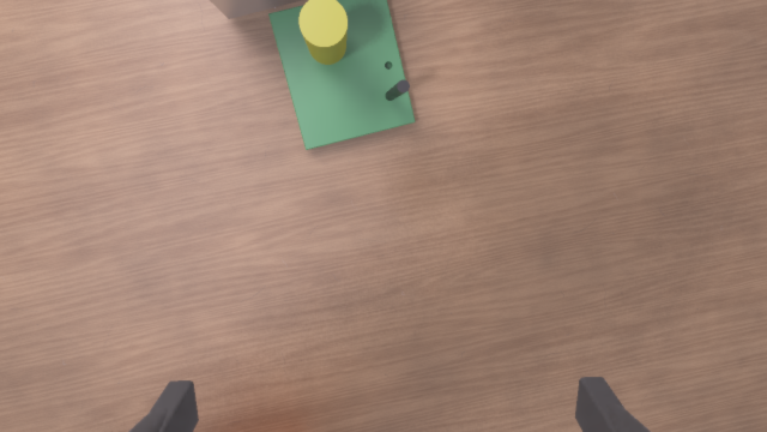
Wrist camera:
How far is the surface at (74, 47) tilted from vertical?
90°.

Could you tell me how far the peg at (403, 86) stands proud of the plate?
0.06 m.

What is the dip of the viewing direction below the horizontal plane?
79°.

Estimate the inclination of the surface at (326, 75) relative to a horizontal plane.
0°.

